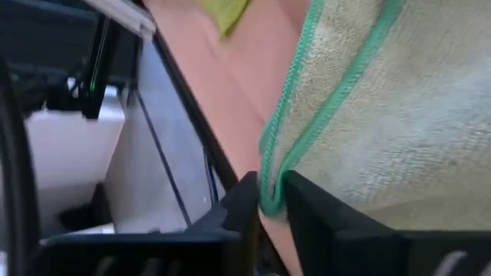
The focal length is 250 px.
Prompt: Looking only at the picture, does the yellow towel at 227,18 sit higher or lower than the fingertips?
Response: Higher

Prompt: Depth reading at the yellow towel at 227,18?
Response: About 20.2cm

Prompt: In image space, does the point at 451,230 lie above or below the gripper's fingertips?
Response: Below

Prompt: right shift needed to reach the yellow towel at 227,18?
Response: No

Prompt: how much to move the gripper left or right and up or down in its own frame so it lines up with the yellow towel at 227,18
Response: 2.9cm to the left, 7.7cm up

